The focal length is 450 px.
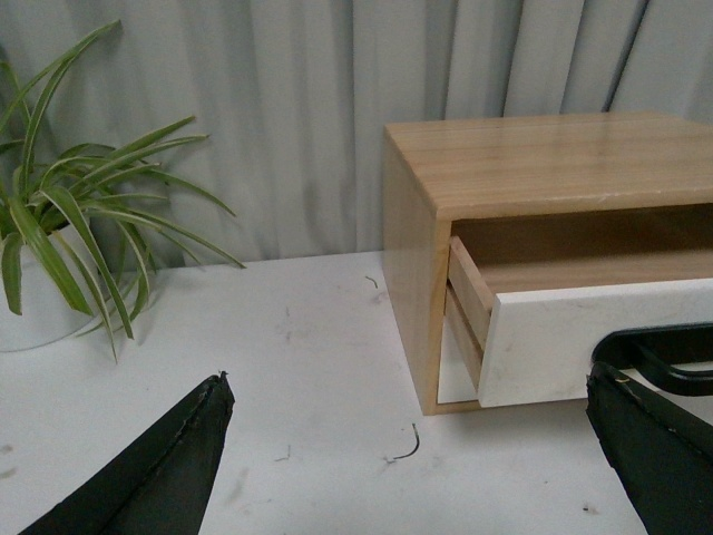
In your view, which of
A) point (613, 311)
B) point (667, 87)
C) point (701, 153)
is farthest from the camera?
point (667, 87)

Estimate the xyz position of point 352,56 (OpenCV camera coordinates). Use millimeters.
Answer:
(-5, -264, 537)

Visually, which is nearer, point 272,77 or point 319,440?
point 319,440

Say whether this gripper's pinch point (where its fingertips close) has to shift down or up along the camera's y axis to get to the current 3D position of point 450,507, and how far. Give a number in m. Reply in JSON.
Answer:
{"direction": "down", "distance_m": 0.158}

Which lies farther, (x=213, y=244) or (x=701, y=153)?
(x=213, y=244)

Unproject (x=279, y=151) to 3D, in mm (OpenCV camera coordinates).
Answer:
(-103, -163, 590)

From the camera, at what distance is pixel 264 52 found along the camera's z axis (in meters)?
0.53

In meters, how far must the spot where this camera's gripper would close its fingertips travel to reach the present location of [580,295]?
0.17

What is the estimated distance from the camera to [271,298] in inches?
23.50

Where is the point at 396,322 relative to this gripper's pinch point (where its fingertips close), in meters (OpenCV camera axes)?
(0.039, 0.038, 0.442)

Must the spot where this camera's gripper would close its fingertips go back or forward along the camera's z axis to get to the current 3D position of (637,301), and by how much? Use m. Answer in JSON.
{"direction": "forward", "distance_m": 0.132}

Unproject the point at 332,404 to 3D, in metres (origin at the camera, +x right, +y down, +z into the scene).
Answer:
(-0.023, 0.127, 0.434)

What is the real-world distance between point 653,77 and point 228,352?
2.053 feet

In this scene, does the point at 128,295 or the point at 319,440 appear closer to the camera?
the point at 319,440

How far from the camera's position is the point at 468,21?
1.699ft

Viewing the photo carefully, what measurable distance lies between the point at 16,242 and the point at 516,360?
48.6 centimetres

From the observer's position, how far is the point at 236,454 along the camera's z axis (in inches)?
15.27

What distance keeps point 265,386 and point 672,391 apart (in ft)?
1.15

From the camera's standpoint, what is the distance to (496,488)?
0.35m

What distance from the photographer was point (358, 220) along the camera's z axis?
25.64 inches

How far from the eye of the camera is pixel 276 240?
2.173 ft

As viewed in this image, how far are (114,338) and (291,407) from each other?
25.2 cm

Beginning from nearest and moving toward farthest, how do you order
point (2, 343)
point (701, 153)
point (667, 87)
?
point (701, 153), point (2, 343), point (667, 87)

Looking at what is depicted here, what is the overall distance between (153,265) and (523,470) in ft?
1.82

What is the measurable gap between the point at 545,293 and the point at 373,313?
342 mm

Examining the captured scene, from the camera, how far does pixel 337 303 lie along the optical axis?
580 mm

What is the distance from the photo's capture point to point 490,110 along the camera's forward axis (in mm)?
589
